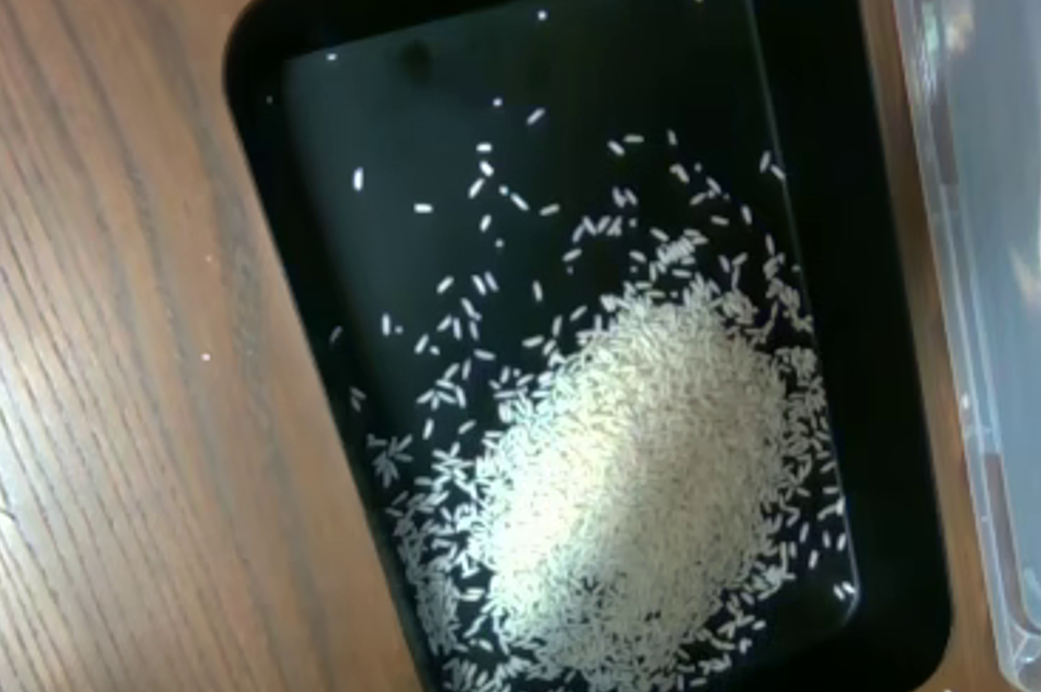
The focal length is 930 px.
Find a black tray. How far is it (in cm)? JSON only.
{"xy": [424, 43], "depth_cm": 28.1}
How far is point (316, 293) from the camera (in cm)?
28.8
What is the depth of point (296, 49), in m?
0.27
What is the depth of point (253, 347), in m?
0.29
